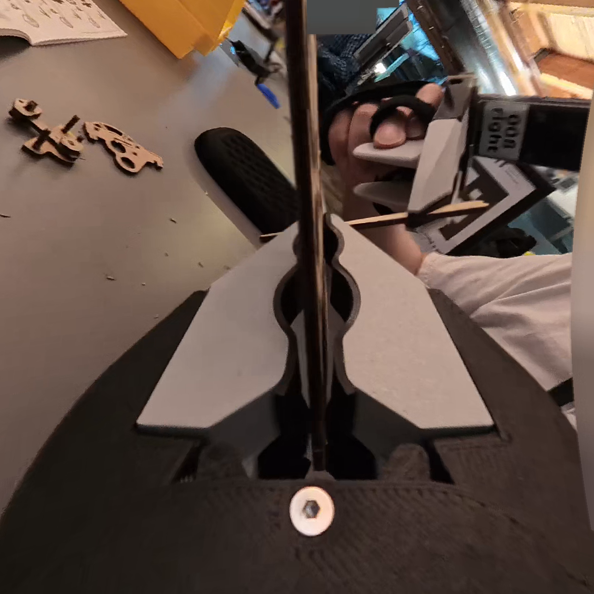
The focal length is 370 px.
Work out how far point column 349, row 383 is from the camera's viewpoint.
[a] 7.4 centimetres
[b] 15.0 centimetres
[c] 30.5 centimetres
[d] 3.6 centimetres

[a] 7.4 centimetres

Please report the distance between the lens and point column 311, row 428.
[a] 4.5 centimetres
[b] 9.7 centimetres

[b] 9.7 centimetres

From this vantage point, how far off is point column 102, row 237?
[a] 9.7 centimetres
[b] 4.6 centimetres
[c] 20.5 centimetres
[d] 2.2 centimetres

[c] 20.5 centimetres

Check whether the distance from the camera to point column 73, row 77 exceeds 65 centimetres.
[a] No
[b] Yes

[a] No

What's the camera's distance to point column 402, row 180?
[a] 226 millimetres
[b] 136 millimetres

[a] 226 millimetres

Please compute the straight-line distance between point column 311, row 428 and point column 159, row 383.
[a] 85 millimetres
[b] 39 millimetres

[b] 39 millimetres

